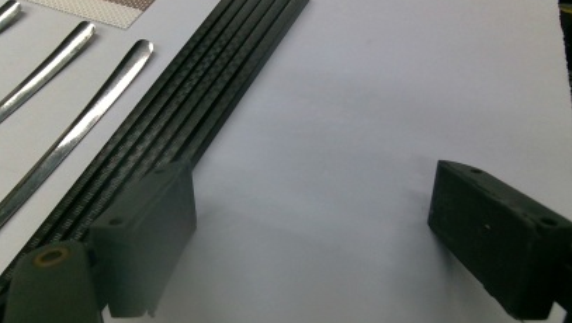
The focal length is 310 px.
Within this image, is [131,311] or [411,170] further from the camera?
[411,170]

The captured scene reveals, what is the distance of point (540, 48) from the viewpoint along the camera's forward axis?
0.461 feet

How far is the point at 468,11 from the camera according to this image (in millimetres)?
152

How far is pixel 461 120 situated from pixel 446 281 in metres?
0.064

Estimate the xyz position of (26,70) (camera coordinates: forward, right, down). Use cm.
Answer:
(13.4, -11.5, -4.0)

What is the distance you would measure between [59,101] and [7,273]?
0.238ft

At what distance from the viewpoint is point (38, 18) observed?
0.490 feet

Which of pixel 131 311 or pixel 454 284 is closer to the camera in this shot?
pixel 131 311

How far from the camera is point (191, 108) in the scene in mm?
117

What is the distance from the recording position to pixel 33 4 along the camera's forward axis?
154mm

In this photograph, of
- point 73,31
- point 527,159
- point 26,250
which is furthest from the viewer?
point 73,31

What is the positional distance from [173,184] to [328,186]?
0.054m

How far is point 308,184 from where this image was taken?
4.27 inches

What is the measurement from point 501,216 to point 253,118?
87 millimetres

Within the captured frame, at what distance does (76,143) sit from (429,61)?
0.151 m

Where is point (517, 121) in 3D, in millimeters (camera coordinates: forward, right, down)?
(121, 93, -16)

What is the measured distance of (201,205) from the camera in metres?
0.105

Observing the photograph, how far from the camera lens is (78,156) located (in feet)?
0.372

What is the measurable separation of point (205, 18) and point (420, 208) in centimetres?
12.4

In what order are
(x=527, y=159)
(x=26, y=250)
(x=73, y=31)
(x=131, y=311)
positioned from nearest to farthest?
(x=131, y=311), (x=26, y=250), (x=527, y=159), (x=73, y=31)

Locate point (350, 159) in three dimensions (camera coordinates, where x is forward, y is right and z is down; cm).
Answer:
(11.3, 2.4, -0.1)

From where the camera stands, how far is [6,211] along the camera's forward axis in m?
0.103

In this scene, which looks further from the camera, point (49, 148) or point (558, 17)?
point (558, 17)
